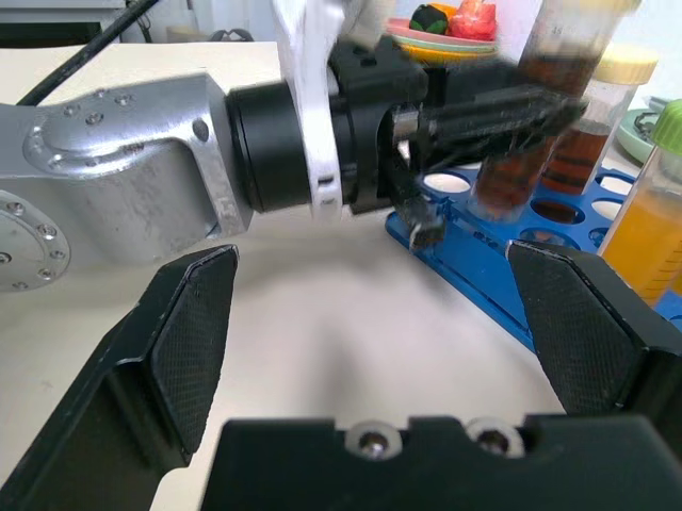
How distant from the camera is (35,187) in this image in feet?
0.423

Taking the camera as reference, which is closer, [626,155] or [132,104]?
[132,104]

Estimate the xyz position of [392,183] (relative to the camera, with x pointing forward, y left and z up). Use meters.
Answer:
(0.160, -0.021, 0.027)

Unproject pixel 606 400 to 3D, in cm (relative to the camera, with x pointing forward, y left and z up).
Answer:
(6.7, -4.3, -2.3)

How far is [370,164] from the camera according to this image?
0.516ft

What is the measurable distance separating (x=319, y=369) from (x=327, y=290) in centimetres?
5.1

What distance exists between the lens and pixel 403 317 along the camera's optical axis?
210 millimetres

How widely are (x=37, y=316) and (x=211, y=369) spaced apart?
0.493 ft

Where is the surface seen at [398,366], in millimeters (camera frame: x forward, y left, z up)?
(186, -26, -49)

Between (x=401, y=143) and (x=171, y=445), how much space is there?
0.125m

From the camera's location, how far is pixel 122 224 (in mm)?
140

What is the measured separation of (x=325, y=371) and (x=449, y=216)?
0.360 ft

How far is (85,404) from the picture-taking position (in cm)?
5.6

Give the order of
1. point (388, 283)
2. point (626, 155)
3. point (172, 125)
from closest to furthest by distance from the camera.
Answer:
point (172, 125) < point (388, 283) < point (626, 155)

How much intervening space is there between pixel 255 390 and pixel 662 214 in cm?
16.1

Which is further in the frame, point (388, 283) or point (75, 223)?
point (388, 283)

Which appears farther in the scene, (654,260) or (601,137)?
(601,137)

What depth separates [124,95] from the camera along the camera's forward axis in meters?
0.139

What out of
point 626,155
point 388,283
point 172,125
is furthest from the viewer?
point 626,155

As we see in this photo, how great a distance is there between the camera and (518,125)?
0.158m

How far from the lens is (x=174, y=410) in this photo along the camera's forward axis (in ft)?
0.218

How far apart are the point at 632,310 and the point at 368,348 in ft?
0.438

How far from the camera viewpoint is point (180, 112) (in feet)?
0.433
